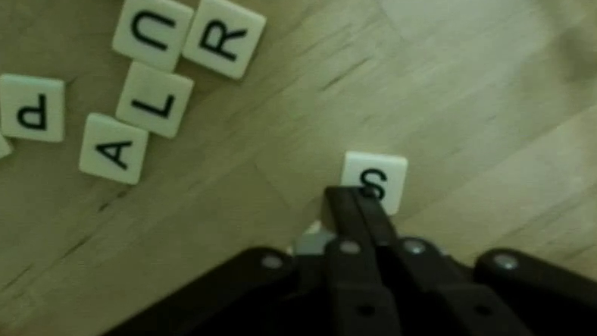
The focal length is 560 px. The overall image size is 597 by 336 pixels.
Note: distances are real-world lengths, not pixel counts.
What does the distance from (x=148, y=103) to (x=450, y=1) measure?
8.9cm

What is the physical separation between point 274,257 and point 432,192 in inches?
2.93

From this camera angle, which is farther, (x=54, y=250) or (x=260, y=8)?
(x=54, y=250)

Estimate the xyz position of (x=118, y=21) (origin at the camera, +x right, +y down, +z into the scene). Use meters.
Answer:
(-0.050, -0.040, 0.149)

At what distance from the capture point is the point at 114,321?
0.192 metres

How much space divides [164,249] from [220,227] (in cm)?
2.1

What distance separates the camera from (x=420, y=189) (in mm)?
177

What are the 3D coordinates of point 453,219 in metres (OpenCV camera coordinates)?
(0.049, 0.016, 0.182)

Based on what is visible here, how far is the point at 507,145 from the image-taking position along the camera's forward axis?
173 millimetres

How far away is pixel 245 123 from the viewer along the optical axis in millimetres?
167

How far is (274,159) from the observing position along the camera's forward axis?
17.1 centimetres

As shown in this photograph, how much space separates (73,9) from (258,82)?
56 millimetres

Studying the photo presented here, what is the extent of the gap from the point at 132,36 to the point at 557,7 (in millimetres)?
116

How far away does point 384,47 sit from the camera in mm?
160

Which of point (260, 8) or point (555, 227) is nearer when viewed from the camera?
point (260, 8)

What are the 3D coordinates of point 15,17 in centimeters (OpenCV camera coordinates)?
(-8.0, -4.3, 15.1)

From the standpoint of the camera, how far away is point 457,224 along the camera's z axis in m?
0.182

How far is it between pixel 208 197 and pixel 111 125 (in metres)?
0.038

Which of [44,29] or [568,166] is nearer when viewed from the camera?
[44,29]

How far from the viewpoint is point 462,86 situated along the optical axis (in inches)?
6.50

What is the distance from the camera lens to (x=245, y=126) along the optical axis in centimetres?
16.7
